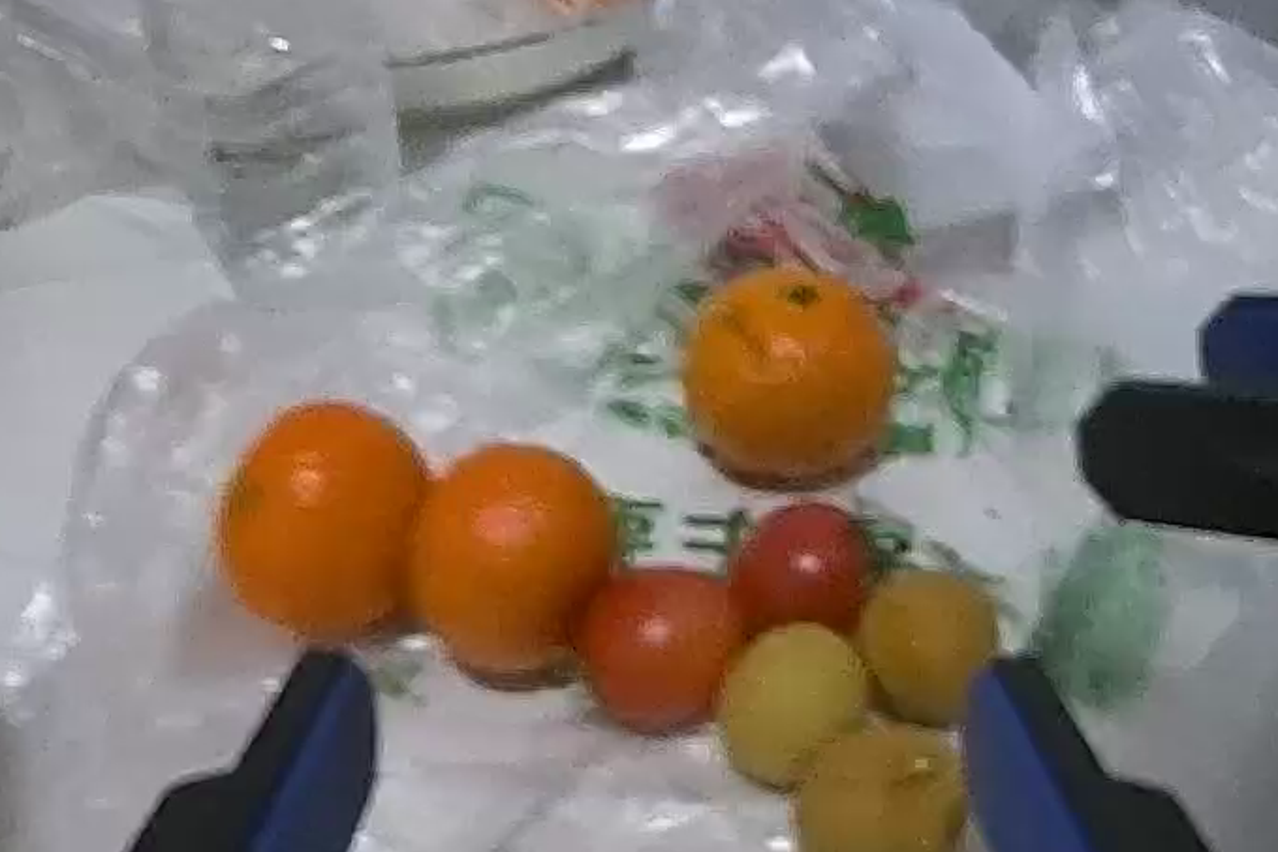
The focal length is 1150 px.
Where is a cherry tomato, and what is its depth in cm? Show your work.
Location: (662, 629)
Endpoints: (622, 722), (687, 568)
Apparent span = √((687 - 622)² + (722 - 568)²) = 167 px
Physical span ≈ 2.8 cm
Depth = focal length × physical span / apparent span = 1150 × 2.8 / 167 = 19.3 cm
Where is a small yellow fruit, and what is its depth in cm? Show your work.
Location: (797, 687)
Endpoints: (727, 753), (848, 643)
Apparent span = √((848 - 727)² + (753 - 643)²) = 164 px
Physical span ≈ 2.6 cm
Depth = focal length × physical span / apparent span = 1150 × 2.6 / 164 = 18.2 cm
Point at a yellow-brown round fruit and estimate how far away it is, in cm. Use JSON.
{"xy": [880, 805], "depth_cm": 15.3}
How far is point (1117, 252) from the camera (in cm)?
27.9
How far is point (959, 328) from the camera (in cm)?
27.3
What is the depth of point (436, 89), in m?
0.400
